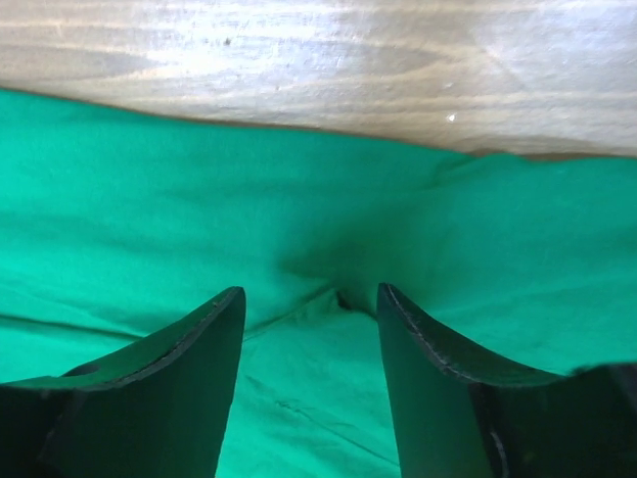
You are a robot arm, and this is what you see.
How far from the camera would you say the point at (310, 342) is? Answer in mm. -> around 187 millimeters
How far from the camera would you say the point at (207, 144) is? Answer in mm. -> around 157 millimeters
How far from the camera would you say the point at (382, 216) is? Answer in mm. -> around 155 millimeters
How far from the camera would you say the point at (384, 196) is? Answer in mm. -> around 150 millimeters
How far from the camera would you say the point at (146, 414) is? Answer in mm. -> around 69 millimeters
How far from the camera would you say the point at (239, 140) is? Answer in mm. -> around 153 millimeters
